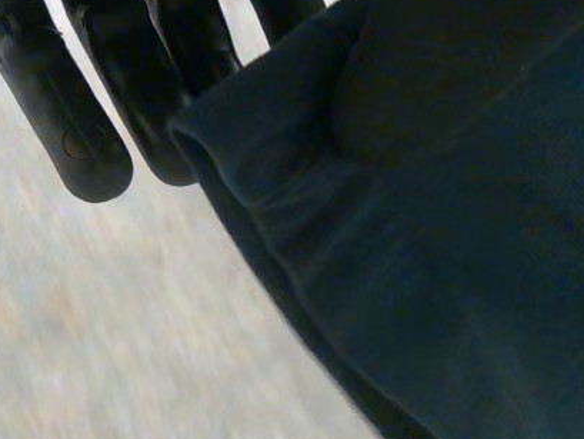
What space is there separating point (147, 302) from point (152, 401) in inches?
4.03

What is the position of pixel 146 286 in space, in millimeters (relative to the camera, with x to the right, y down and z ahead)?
(-159, 73, 604)

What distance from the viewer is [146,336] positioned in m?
0.60

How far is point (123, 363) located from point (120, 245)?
12.6cm

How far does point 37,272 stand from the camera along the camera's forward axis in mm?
584

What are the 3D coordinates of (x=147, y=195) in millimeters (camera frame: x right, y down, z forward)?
(-162, -27, 618)

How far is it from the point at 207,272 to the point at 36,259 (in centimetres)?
18.5

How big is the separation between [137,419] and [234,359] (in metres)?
0.12

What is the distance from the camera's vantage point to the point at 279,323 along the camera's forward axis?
0.62m

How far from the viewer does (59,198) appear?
598 mm

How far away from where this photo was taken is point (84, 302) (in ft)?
1.93

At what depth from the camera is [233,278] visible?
24.56 inches

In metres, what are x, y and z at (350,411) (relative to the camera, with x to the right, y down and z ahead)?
(0.062, 0.208, 0.628)

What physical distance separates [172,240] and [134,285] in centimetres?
6.2

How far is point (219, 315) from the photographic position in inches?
24.20

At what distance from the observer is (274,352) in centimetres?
62.1

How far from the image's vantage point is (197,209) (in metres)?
0.63

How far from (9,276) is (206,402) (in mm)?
249
